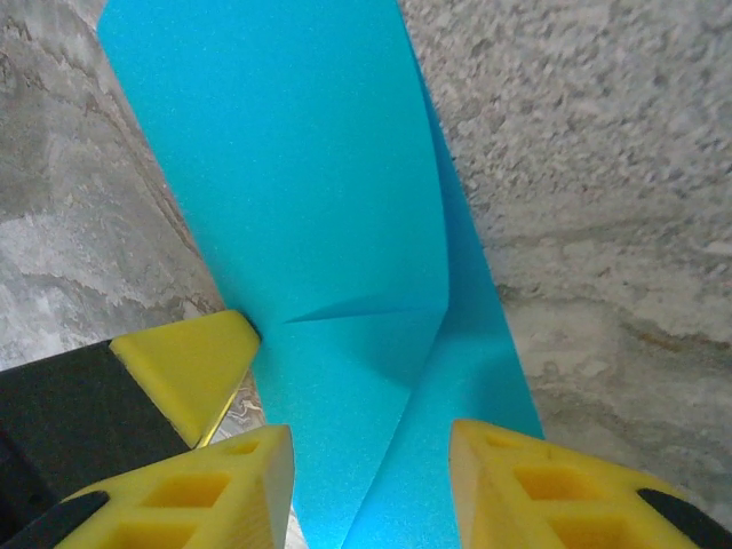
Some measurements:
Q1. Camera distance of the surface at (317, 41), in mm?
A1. Close to 90 millimeters.

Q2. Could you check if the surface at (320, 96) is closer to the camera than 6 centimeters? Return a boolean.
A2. false

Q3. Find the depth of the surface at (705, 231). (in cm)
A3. Maybe 6.1 centimeters.

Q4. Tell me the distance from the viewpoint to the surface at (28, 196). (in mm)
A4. Roughly 255 millimeters from the viewpoint.

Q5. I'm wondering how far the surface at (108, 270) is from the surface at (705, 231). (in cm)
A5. 23.0 centimeters

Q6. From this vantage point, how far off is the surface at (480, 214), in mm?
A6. Somewhere near 82 millimeters.

